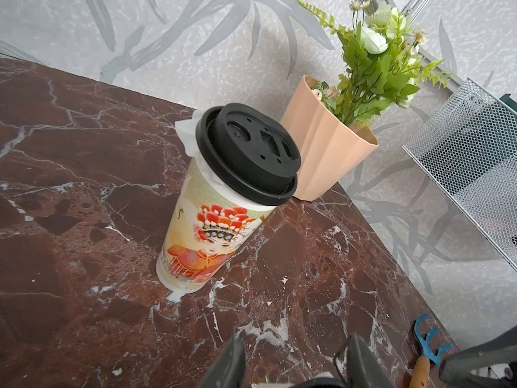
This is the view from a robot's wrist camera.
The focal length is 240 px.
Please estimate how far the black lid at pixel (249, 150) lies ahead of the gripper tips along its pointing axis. I'd say 106 millimeters.
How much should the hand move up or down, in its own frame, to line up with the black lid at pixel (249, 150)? Shift 50 millimeters up.
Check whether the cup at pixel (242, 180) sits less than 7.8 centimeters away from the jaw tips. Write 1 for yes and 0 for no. 0
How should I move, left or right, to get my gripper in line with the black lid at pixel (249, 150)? Going by the photo, left.
